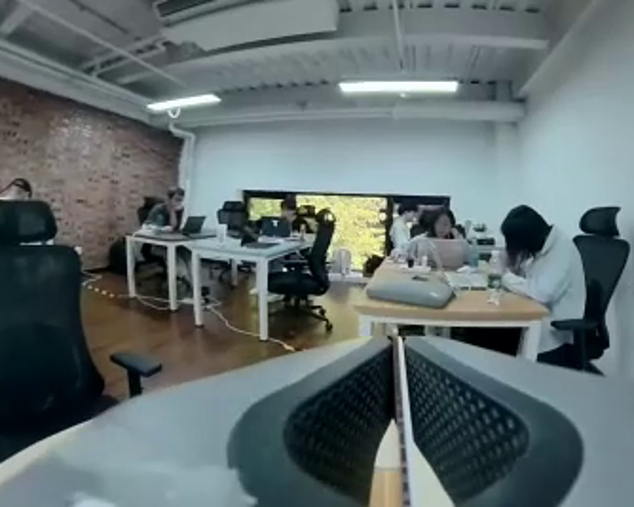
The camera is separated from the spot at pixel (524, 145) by 8.2 feet.
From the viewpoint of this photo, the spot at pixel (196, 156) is 15.8 feet away.
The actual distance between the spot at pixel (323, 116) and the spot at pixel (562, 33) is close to 9.2 feet.
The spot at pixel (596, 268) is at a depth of 3.6 feet.
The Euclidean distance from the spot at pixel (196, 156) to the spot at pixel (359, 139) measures 9.5 feet.
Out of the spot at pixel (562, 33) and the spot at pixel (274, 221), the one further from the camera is the spot at pixel (274, 221).
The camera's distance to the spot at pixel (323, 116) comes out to 11.2 feet.
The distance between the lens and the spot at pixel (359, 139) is 12.6 feet.
